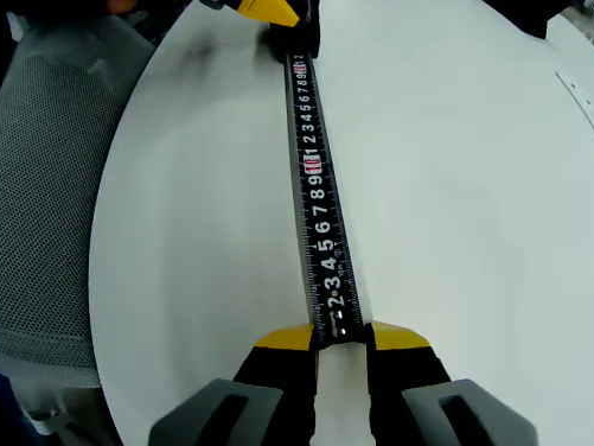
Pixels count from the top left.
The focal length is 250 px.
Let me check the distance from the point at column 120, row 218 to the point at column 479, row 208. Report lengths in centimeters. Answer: 27.4
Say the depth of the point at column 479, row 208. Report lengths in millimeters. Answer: 131
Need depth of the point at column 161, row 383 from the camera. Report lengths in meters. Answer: 0.131
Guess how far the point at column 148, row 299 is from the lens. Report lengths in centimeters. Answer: 15.1
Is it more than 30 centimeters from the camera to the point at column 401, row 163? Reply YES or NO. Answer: NO.
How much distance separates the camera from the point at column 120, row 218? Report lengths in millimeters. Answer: 177
